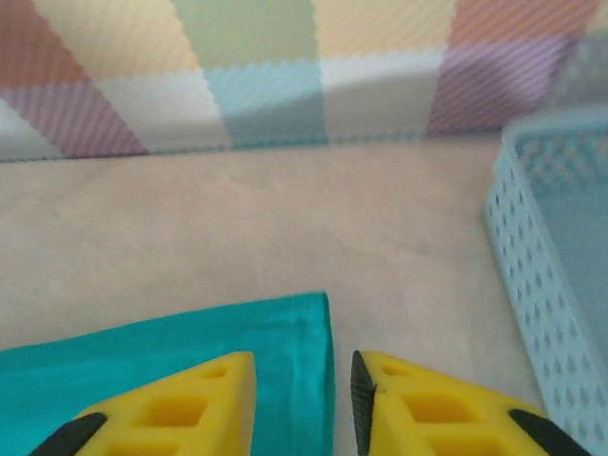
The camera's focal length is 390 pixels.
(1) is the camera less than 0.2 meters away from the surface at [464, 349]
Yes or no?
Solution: no
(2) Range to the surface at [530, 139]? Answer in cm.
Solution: 22.3 centimeters
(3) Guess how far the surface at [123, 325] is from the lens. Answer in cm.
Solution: 28.8 centimeters
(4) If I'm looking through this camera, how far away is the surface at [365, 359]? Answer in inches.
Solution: 3.3 inches
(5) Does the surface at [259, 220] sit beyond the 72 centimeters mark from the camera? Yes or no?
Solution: no
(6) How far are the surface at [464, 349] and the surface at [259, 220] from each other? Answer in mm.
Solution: 176 millimeters
